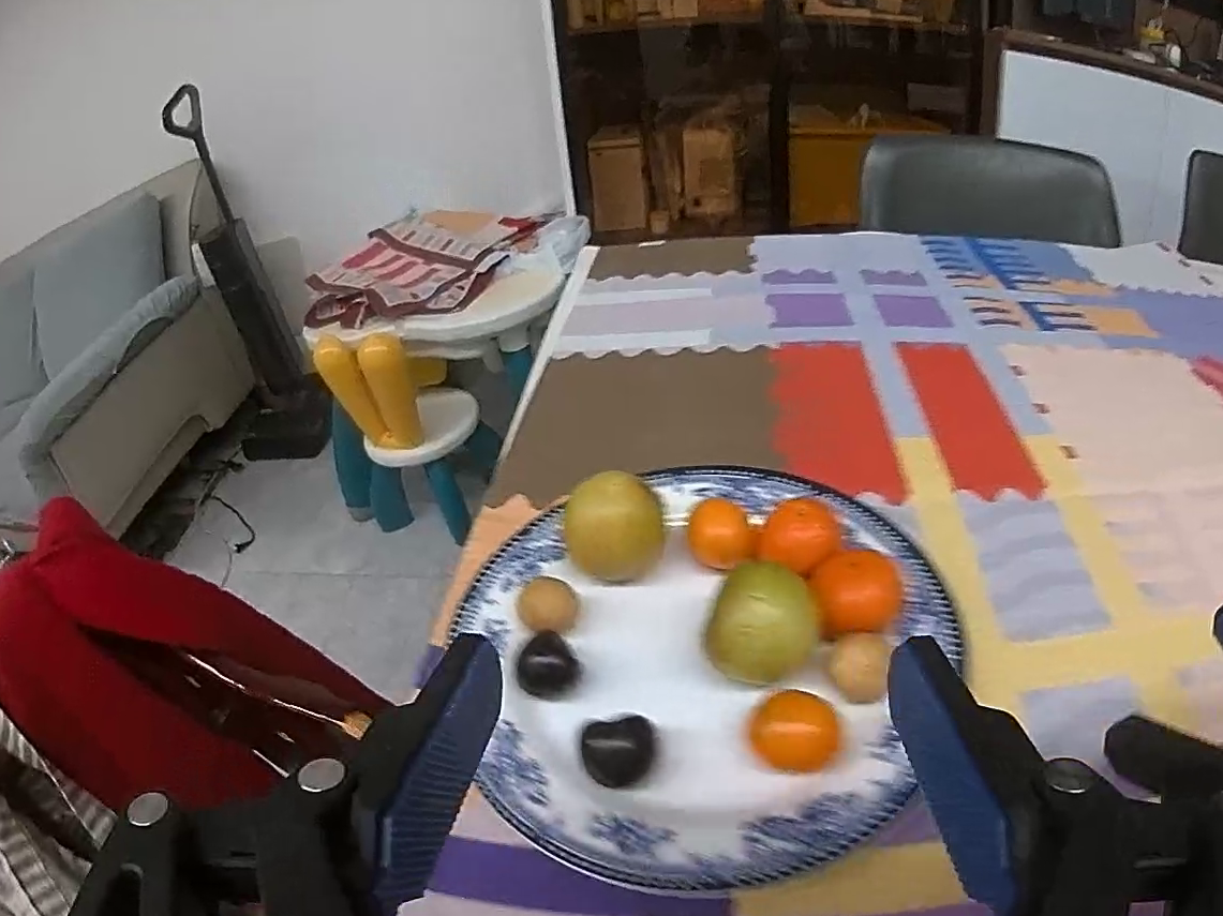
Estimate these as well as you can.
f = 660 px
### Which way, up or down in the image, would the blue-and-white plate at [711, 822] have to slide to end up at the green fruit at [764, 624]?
up

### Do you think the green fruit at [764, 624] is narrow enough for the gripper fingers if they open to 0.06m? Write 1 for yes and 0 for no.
1

